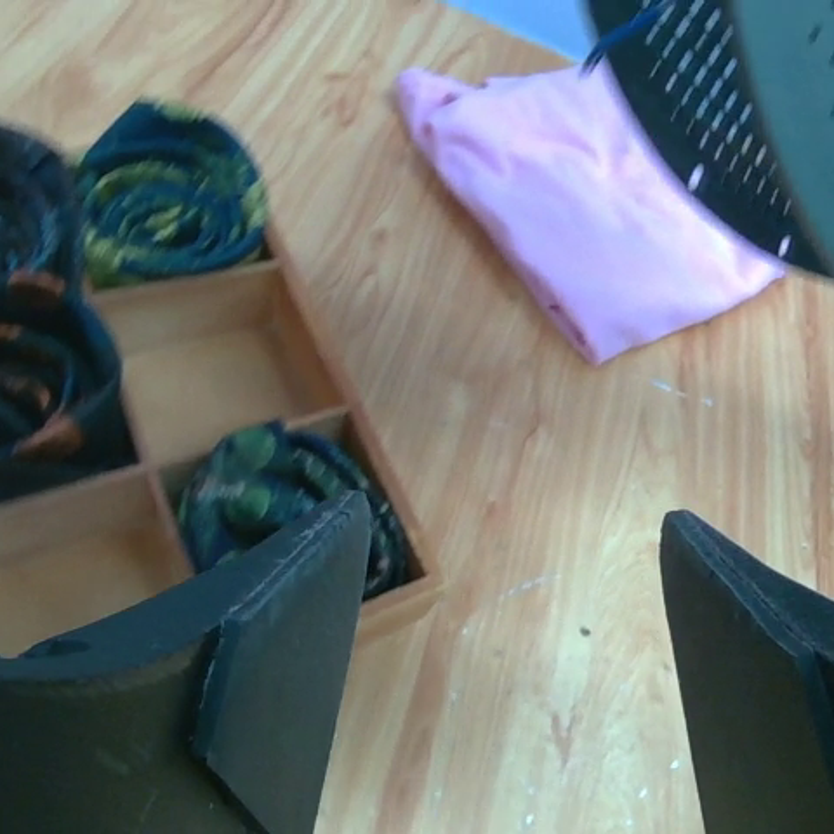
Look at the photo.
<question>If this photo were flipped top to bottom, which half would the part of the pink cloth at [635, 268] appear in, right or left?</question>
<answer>right</answer>
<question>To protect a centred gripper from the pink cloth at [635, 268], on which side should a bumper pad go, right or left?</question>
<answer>right</answer>
